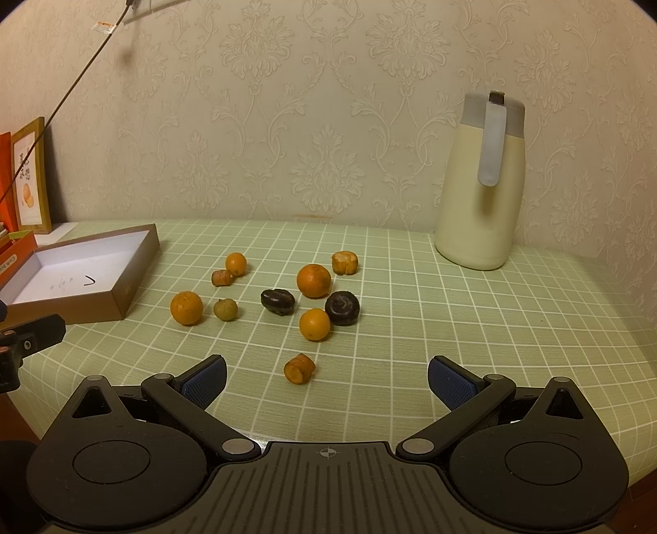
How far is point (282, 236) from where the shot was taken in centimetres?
53.1

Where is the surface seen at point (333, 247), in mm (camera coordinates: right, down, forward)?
(8, -61, 503)

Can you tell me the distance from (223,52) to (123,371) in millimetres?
550

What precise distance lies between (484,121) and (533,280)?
0.879 feet

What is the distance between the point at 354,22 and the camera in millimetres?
378

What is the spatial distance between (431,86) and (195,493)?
57.2 cm

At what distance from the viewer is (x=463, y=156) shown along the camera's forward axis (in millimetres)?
385

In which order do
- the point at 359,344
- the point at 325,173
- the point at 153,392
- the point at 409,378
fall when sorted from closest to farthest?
the point at 153,392, the point at 409,378, the point at 359,344, the point at 325,173

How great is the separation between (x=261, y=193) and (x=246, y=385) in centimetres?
42.0

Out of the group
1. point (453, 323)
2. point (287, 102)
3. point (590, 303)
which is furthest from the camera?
point (287, 102)

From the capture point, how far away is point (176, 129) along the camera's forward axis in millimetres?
523

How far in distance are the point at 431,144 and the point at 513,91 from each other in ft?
0.653

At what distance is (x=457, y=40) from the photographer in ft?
1.200

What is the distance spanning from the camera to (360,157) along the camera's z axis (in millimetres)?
521

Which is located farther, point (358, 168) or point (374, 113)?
point (358, 168)

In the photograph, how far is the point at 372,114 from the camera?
0.474m

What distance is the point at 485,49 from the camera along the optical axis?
0.363 m

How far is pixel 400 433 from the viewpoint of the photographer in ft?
0.757

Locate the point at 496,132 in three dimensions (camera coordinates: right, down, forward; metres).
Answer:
(0.208, -0.188, 0.305)

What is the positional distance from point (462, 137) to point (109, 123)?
745 mm

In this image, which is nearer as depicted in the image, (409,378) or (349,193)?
(409,378)

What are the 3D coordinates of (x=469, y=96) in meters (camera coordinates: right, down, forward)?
(0.205, -0.273, 0.352)

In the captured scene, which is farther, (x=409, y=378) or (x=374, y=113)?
(x=374, y=113)
